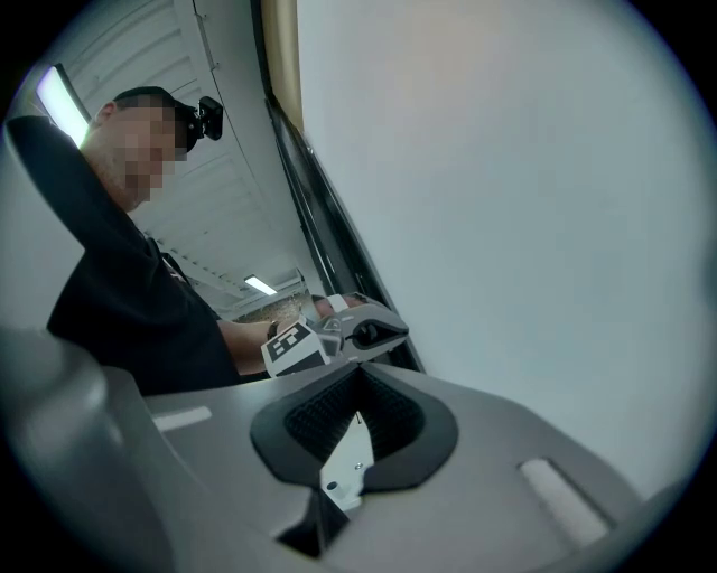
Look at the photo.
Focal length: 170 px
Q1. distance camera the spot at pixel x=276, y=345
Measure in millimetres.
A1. around 179 mm

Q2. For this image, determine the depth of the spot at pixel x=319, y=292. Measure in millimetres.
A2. around 3061 mm

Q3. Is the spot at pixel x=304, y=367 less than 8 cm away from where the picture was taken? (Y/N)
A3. N

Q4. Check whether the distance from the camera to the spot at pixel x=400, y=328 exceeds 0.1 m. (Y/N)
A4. Y

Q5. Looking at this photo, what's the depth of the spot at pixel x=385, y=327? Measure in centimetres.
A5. around 22.4 cm

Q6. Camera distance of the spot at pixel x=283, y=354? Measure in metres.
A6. around 0.160 m

